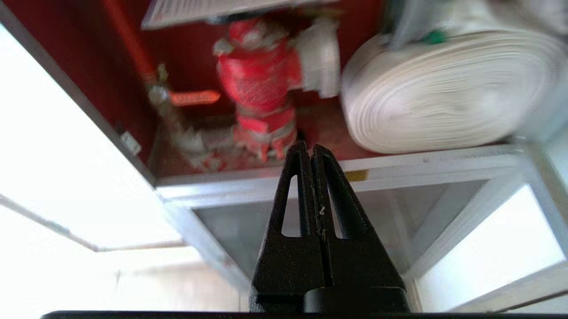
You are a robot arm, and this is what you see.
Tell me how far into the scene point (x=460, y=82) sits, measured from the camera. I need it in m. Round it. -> Approx. 0.39 m
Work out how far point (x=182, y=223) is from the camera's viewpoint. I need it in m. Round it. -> Approx. 0.59 m
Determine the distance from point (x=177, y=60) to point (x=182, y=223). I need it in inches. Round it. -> Approx. 13 in
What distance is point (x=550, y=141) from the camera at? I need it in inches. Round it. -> Approx. 16 in
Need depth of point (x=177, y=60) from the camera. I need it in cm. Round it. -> Approx. 44 cm
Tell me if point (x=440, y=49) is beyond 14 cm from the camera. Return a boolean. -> True
